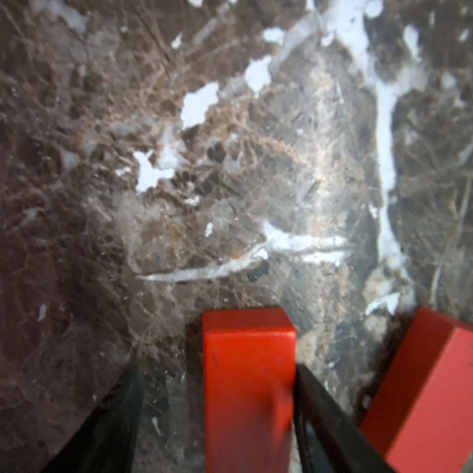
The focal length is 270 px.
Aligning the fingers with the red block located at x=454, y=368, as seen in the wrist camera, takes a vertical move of 1.2 cm up.
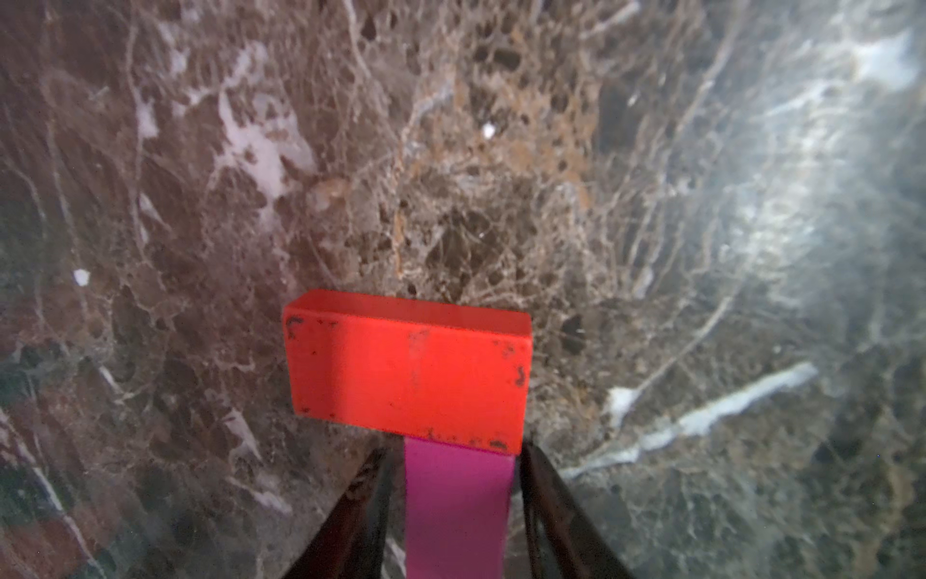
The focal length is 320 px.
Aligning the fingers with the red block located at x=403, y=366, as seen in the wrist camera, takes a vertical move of 3.6 cm up.
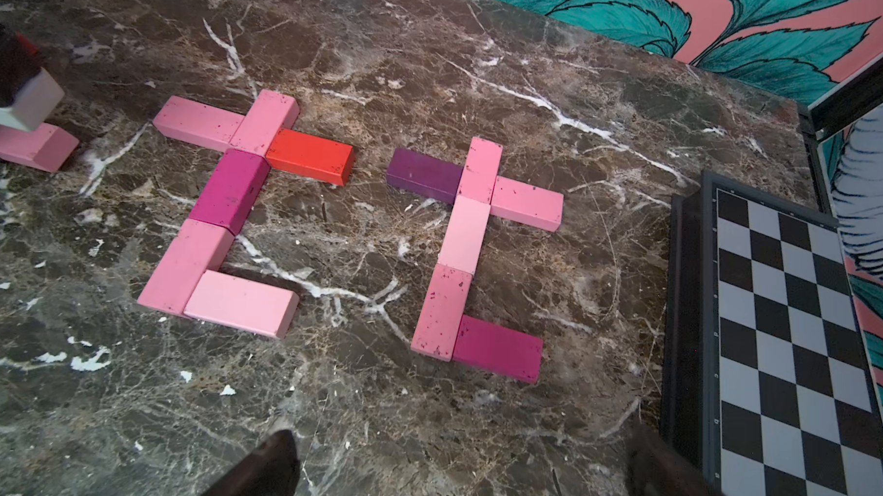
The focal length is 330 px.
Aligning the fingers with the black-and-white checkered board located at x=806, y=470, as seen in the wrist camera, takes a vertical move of 11.5 cm down.
